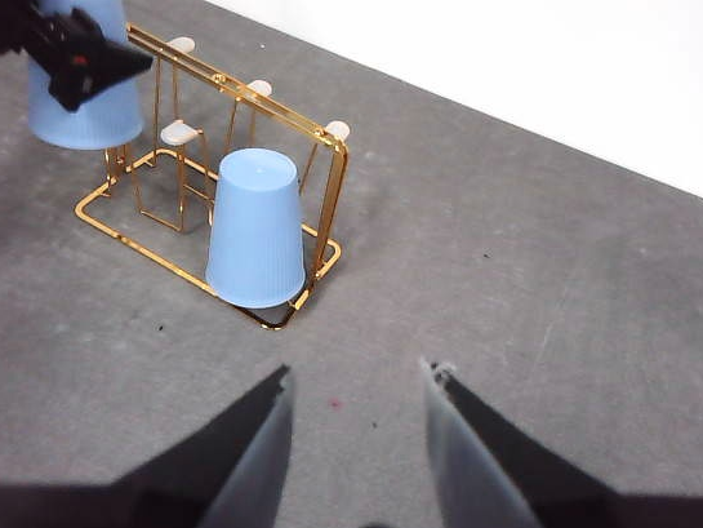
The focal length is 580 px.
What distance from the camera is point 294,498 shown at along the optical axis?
0.425m

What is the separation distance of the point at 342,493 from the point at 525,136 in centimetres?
57.6

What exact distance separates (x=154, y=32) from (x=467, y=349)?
568 mm

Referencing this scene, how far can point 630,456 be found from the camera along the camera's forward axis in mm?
510

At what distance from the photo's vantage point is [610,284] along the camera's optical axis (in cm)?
65.2

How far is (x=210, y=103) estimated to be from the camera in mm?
695

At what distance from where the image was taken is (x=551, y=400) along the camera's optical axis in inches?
20.93

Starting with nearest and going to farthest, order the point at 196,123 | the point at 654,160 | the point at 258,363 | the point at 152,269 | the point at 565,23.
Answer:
the point at 258,363 → the point at 152,269 → the point at 196,123 → the point at 565,23 → the point at 654,160

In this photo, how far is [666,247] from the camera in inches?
28.34

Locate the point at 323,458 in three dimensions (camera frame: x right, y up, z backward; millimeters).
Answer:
(-22, -150, -449)

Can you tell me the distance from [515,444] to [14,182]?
583mm

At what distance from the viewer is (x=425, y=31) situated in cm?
78.4

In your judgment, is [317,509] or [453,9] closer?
[317,509]

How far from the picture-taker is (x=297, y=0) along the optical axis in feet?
2.660

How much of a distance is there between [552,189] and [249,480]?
2.369ft

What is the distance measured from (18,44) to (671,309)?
0.660m

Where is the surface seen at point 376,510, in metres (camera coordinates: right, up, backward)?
(0.018, -0.183, -0.433)

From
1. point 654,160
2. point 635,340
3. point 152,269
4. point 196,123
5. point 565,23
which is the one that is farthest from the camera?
point 654,160

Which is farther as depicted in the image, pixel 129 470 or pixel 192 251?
pixel 192 251

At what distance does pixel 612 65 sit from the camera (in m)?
0.736

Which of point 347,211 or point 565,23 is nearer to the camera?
point 347,211

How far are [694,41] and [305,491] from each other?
0.670 meters

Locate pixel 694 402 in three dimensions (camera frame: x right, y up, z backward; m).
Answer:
(0.339, -0.137, -0.567)
